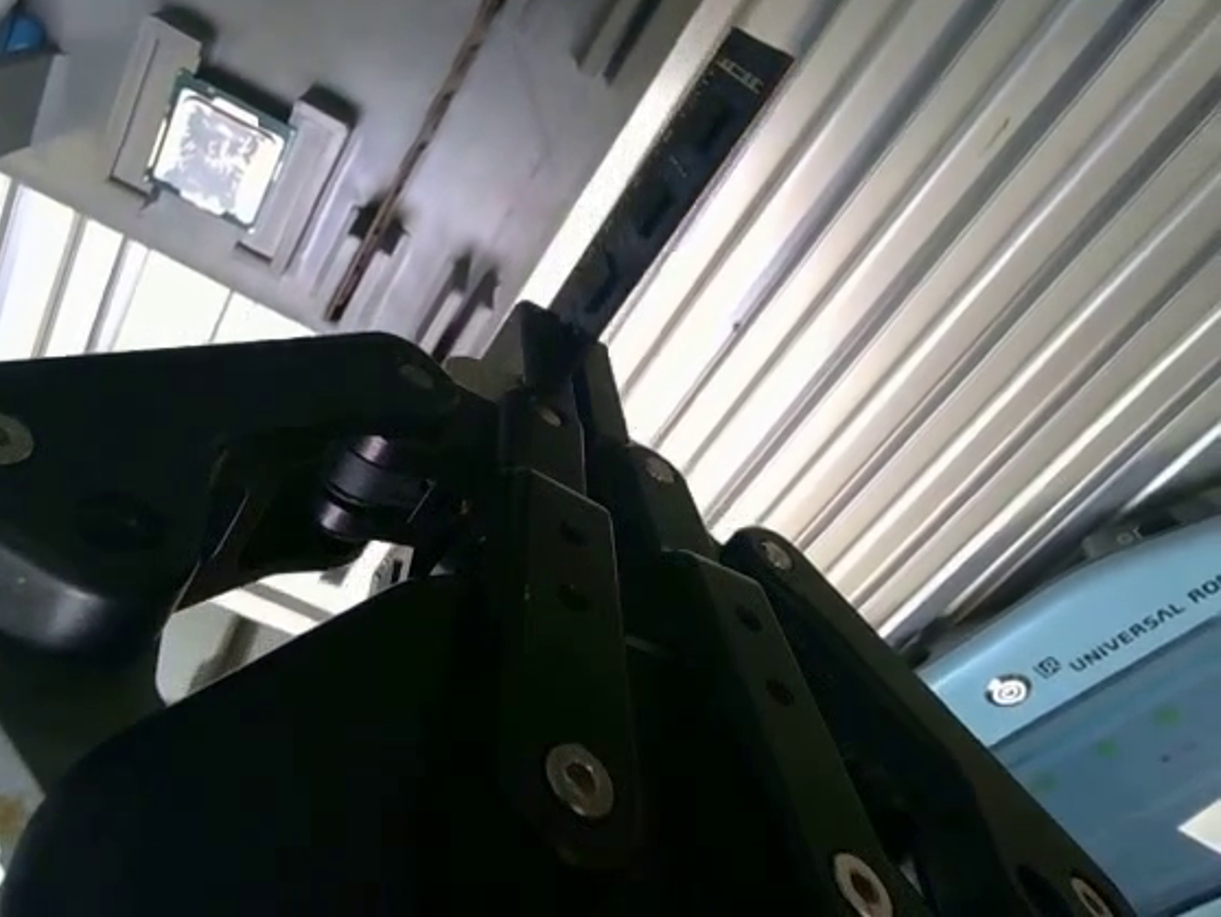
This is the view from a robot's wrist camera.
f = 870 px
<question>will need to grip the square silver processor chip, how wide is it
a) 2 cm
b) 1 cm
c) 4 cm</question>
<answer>c)</answer>
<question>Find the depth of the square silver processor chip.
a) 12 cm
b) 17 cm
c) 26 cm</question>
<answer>c)</answer>
